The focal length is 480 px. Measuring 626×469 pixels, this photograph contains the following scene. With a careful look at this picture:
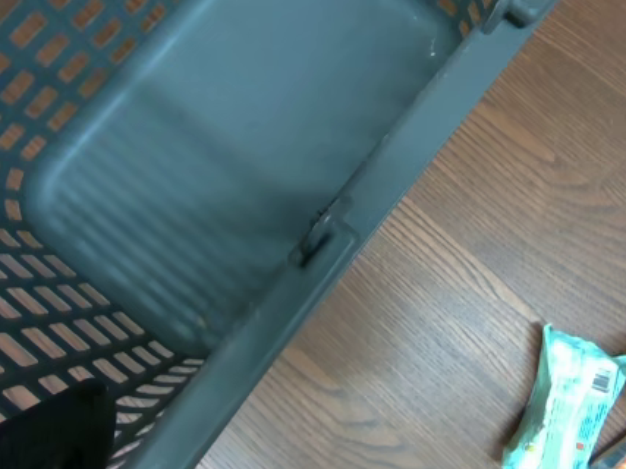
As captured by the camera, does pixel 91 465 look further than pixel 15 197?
No

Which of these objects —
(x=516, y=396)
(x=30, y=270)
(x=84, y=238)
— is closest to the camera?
(x=30, y=270)

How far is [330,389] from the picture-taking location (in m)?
0.40

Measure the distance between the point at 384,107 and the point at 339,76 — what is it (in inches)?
1.89

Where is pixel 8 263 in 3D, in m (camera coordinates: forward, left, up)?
(0.338, 0.200, -0.019)

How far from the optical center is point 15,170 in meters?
0.40

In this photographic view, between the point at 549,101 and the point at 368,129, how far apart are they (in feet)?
0.57

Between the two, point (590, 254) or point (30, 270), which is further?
point (590, 254)

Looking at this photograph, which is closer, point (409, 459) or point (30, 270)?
point (30, 270)

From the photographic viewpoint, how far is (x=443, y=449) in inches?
15.28

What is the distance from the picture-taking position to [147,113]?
42.3 cm

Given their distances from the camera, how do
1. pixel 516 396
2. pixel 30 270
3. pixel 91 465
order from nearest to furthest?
pixel 91 465, pixel 30 270, pixel 516 396

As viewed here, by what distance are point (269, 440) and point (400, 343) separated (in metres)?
0.14

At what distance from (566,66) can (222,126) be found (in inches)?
12.64

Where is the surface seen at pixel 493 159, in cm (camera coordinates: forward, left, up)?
(41.7, -16.4, 6.9)

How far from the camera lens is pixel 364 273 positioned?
0.41 meters

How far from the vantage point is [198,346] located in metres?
0.39

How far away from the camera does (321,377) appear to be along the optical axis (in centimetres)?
40.6

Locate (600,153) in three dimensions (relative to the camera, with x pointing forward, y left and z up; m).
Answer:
(0.409, -0.263, 0.075)

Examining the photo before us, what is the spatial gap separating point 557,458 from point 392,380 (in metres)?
0.14

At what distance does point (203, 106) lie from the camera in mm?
420

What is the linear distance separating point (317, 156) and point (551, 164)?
213mm

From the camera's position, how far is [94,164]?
1.380 ft
